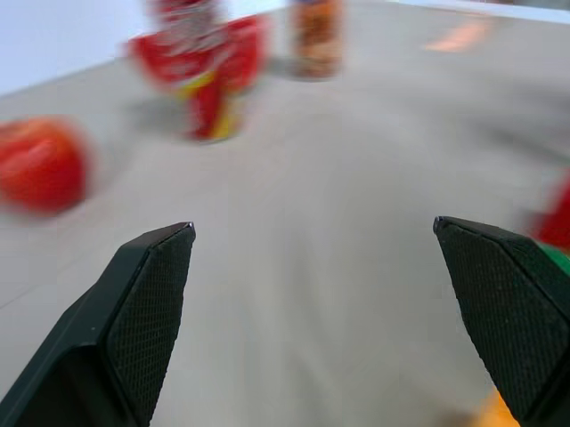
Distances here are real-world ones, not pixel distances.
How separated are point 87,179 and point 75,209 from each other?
0.086ft

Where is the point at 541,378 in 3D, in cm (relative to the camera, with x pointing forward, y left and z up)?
(6.2, -4.6, -2.9)

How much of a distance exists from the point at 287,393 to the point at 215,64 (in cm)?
25.1

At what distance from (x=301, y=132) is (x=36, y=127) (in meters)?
0.21

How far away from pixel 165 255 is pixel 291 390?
11.7cm

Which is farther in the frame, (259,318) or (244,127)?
(244,127)

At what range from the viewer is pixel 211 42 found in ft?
0.90

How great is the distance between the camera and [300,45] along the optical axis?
40.4cm

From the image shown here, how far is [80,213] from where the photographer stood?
276 millimetres

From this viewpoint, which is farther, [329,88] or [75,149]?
[329,88]

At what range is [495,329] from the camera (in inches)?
2.92

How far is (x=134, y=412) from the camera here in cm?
6.3

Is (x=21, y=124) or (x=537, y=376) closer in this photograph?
(x=537, y=376)

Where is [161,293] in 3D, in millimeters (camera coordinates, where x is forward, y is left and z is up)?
(76, 27, -17)

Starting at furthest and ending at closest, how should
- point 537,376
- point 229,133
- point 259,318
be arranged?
1. point 229,133
2. point 259,318
3. point 537,376

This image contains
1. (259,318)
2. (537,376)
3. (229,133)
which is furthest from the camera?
(229,133)

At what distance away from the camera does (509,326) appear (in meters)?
0.07

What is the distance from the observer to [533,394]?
0.208 ft

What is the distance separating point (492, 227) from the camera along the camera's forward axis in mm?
86

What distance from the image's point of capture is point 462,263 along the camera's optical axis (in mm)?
88

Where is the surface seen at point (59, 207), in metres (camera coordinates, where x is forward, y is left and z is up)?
(0.267, 0.173, 0.005)
